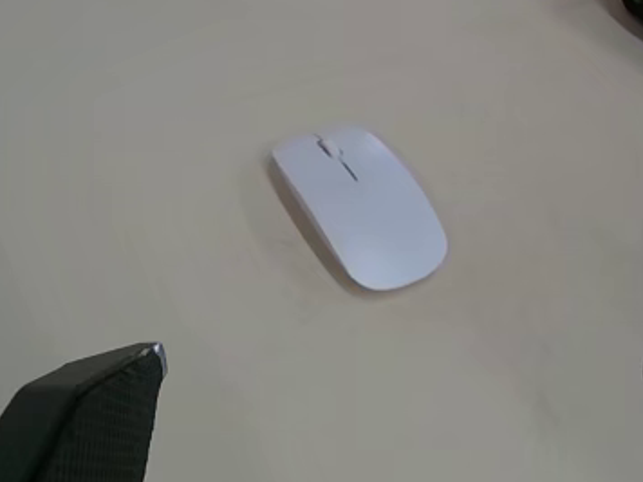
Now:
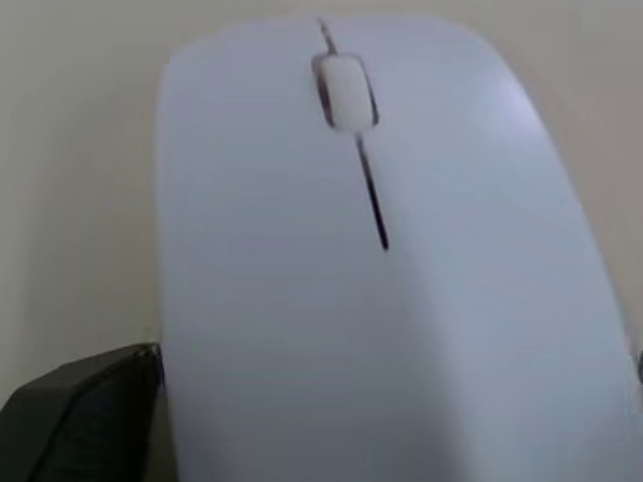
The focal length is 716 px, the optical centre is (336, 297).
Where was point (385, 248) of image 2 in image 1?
[360, 187]
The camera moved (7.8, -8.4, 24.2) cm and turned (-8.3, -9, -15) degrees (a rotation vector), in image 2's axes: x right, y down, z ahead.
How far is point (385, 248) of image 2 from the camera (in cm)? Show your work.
Same point in image 1: (360, 187)
Lens distortion: small
Without the rotation = (360, 187) rotated by (8.3, 9, 15) degrees = (519, 101)
Parallax in y = 101 − 248 = -147 px
Pixels from centre = 101 − 297 = -196 px
Depth = (focal length × move down − pixels from centre × move ahead) / parallax = (716 × (-8.4) − (-196) × 24.2) / (-147) = (-6014.4 − (-4743.2)) / (-147) = -1271.2 / (-147) = 8.6 cm
